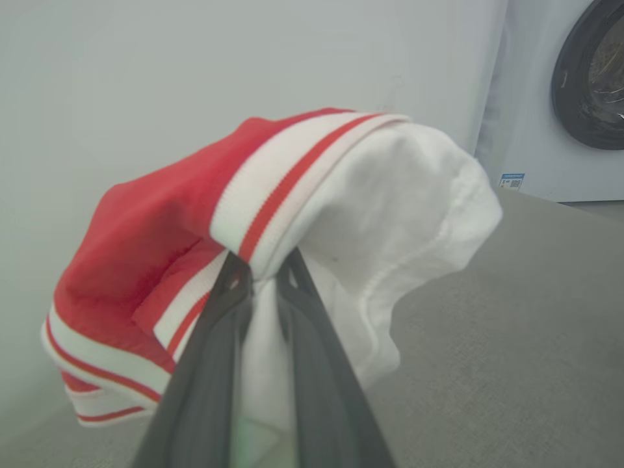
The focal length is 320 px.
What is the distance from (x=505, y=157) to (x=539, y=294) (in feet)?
2.47

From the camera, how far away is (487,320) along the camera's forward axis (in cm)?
36.9

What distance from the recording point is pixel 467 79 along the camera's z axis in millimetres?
846

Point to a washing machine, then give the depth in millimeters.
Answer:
(599, 104), 904 millimeters

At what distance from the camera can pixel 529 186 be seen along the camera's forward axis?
1.05 meters

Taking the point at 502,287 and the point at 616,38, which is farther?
the point at 616,38

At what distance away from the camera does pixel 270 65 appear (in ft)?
1.53

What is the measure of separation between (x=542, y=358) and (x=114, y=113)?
1.758ft

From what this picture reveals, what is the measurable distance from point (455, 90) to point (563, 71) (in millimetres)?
303

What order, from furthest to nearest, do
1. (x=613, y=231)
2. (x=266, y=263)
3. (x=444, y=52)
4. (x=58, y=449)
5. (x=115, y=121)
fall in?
(x=444, y=52), (x=613, y=231), (x=115, y=121), (x=58, y=449), (x=266, y=263)

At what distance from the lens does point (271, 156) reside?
0.312 feet

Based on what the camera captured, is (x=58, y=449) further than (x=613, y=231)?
No

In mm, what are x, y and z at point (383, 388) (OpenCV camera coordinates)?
(66, 143, 306)

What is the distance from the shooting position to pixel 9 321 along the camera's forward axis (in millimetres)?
364

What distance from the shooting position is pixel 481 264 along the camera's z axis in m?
0.45

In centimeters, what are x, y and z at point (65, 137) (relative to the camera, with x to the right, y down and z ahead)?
(-28.5, -11.2, 33.4)

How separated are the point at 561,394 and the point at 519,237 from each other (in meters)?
0.26

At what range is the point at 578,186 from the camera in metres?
1.06
